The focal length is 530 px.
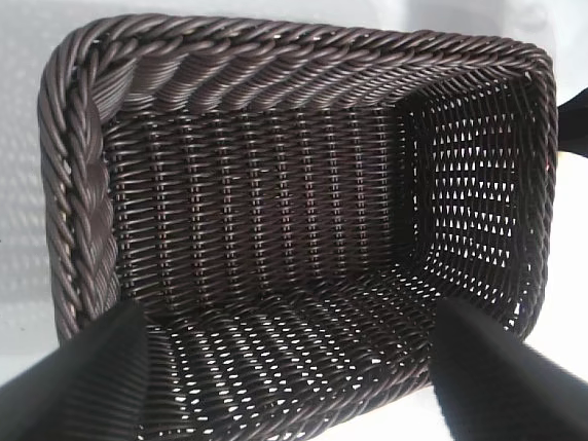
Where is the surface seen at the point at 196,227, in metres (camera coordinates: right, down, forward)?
(-0.054, 0.004, 0.298)

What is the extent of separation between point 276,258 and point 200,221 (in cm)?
5.5

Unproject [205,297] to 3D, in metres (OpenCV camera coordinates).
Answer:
(-0.051, 0.044, 0.307)

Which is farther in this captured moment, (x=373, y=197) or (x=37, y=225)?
(x=373, y=197)

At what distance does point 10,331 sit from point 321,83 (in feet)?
0.675

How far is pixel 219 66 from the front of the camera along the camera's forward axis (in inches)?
8.43

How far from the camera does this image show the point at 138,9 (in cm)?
28.5

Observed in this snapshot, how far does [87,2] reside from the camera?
0.272 metres

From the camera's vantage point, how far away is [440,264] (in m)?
0.365

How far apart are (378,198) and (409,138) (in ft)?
0.154

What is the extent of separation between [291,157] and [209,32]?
13.4 centimetres

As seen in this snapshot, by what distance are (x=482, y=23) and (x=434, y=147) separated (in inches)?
5.06

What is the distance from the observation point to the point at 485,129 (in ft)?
1.062

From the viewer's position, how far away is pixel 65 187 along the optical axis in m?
0.181

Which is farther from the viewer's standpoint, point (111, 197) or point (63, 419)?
point (111, 197)

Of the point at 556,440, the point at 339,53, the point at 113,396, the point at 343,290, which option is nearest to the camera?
the point at 556,440

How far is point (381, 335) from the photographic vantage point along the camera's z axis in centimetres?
30.4

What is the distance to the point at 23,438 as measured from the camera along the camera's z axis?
0.067 metres

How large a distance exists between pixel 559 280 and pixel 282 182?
13.42 inches

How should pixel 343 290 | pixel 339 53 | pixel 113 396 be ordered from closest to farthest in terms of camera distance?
pixel 113 396, pixel 339 53, pixel 343 290

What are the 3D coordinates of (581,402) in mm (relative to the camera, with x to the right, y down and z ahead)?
(42, 27, 79)

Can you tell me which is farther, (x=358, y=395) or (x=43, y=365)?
(x=358, y=395)

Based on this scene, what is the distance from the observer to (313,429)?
248 mm
